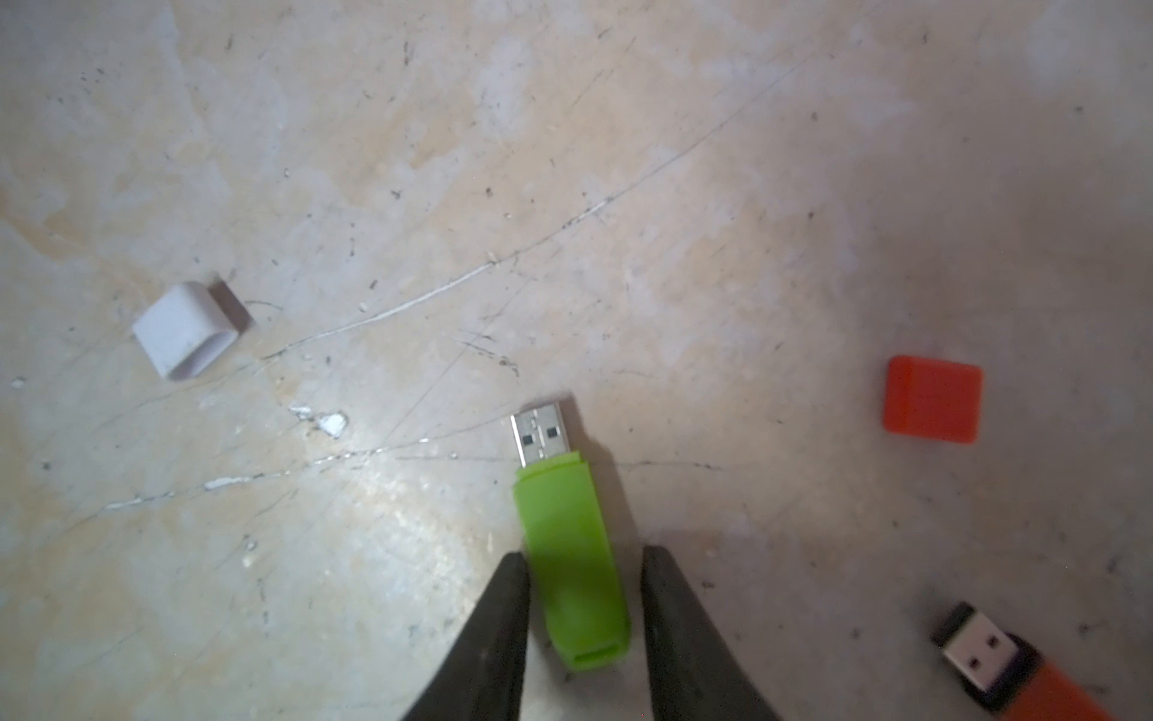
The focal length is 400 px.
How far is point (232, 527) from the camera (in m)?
0.10
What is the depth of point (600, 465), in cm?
10.2
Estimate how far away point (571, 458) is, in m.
0.10
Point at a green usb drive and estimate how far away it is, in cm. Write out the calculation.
Pixel: (554, 494)
Edge pixels: (527, 548), (604, 527)
Size in pixels = sqrt((604 - 527)^2 + (548 - 527)^2) = 80 px
True size ≈ 1.8 cm
Distance from the camera = focal length * true size / size in pixels = 400 * 1.8 / 80 = 9.0 cm
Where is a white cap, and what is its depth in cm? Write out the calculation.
Pixel: (186, 331)
Edge pixels: (151, 361), (216, 303)
Size in pixels = sqrt((216 - 151)^2 + (361 - 303)^2) = 87 px
True size ≈ 2.1 cm
Distance from the camera = focal length * true size / size in pixels = 400 * 2.1 / 87 = 9.7 cm
